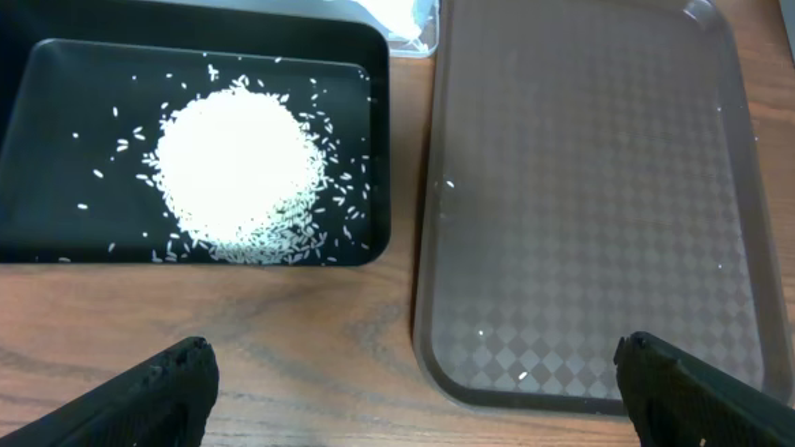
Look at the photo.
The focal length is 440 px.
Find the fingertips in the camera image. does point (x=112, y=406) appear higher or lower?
Lower
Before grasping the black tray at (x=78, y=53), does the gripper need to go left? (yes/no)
Yes
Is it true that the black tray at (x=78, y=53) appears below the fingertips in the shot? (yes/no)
No
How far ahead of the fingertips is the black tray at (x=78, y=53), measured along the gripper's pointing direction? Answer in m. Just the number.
0.27
